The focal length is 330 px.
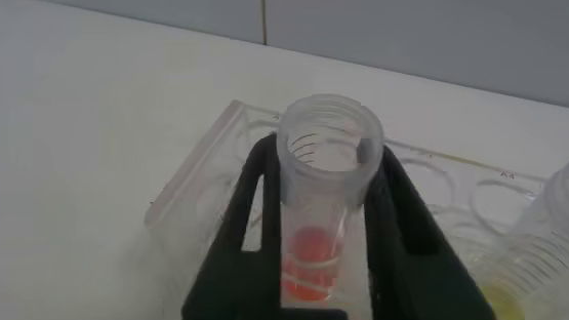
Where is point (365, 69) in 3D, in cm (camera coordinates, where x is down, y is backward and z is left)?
(-8.9, -32.6, -8.0)

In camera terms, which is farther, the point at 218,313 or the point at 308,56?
the point at 308,56

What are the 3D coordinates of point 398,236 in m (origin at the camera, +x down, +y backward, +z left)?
(0.020, -0.084, -0.029)

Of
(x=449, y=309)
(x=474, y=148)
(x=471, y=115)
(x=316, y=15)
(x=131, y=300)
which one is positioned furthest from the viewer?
(x=316, y=15)

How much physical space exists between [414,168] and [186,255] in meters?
0.167

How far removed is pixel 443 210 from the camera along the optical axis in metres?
0.215

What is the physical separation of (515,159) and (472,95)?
78mm

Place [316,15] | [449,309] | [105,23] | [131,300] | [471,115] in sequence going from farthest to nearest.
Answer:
[105,23]
[316,15]
[471,115]
[131,300]
[449,309]

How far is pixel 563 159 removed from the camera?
9.63 inches

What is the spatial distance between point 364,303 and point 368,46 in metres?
0.232

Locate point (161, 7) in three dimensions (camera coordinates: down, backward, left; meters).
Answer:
(-0.166, -0.365, 0.134)

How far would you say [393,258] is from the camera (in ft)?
0.254

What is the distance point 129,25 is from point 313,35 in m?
0.218

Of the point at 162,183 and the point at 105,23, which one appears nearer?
the point at 162,183

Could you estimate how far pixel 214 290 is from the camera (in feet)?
0.235

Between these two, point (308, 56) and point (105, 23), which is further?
point (105, 23)

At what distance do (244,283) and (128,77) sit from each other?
303mm

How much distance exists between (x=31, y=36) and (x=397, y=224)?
0.452 m

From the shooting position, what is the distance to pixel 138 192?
22.9cm

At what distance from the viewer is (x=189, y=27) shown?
37.1cm

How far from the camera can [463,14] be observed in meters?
0.269

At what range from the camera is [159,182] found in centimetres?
23.4

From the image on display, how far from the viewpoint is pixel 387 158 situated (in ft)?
0.357
